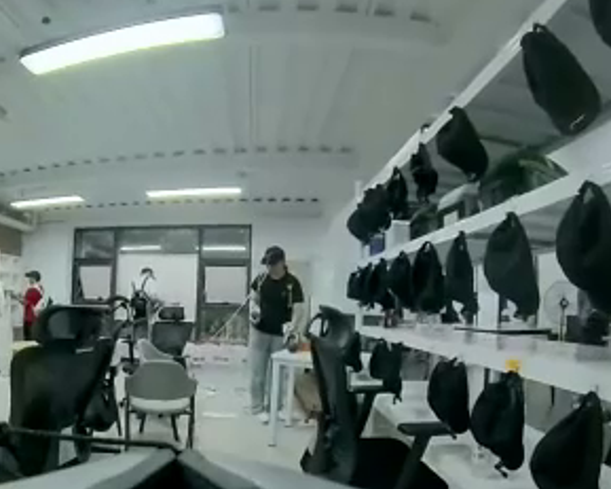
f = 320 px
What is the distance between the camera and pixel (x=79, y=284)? 4034 millimetres
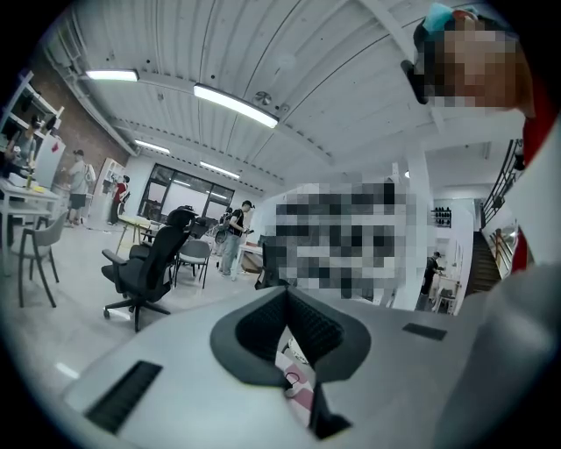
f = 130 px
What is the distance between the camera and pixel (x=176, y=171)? 3720 millimetres
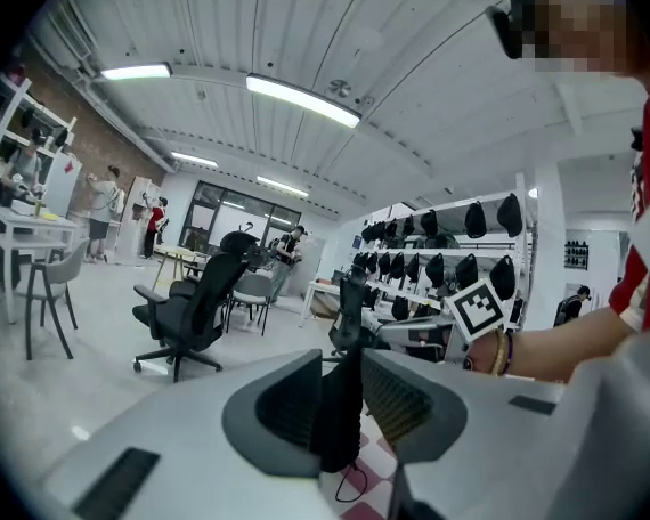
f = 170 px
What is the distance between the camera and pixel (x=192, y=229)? 4252 millimetres
